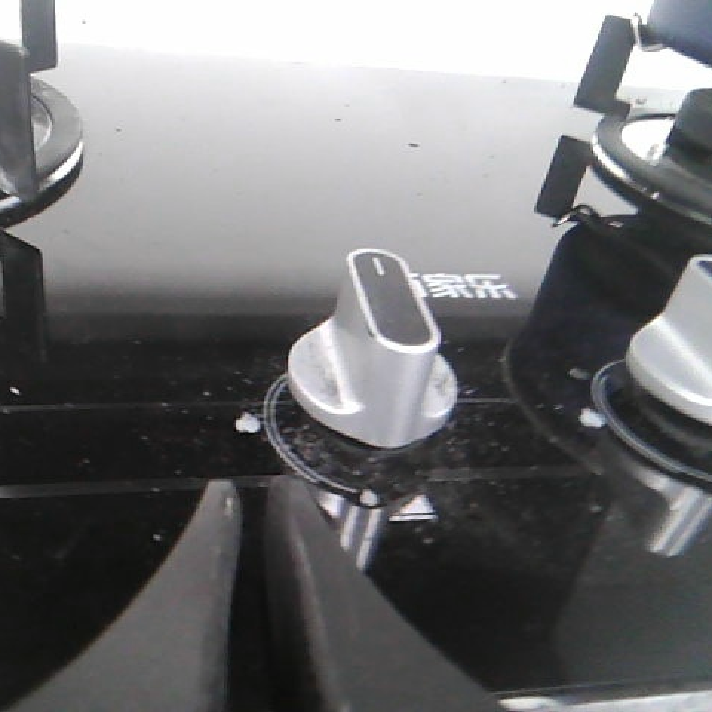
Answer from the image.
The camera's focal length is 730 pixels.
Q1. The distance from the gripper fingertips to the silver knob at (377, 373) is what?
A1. About 60 millimetres from the silver knob at (377, 373).

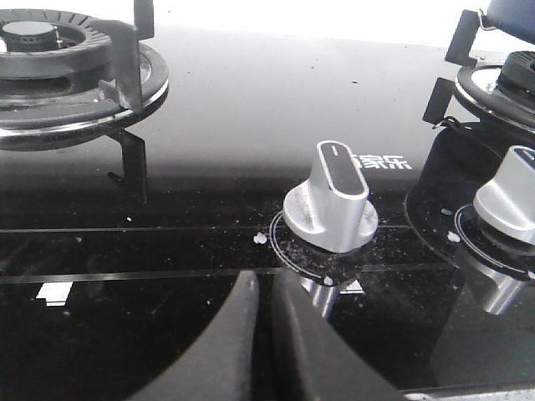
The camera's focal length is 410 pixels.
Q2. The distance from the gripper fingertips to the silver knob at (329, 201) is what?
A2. About 61 millimetres from the silver knob at (329, 201).

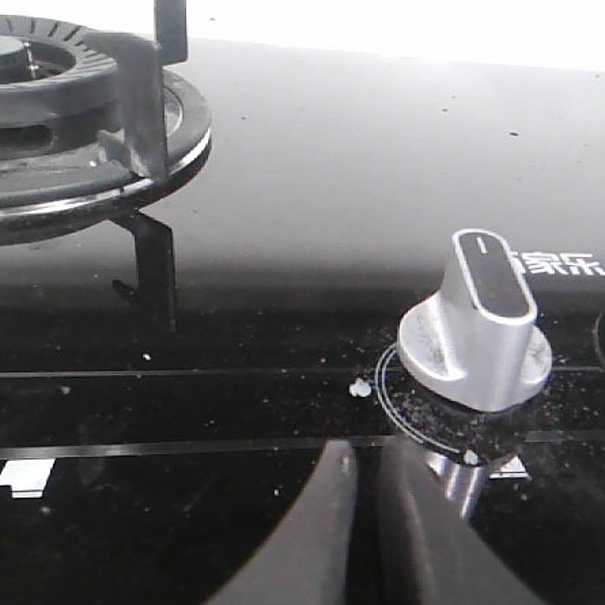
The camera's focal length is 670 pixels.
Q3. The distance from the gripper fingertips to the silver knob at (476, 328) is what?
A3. About 61 millimetres from the silver knob at (476, 328).

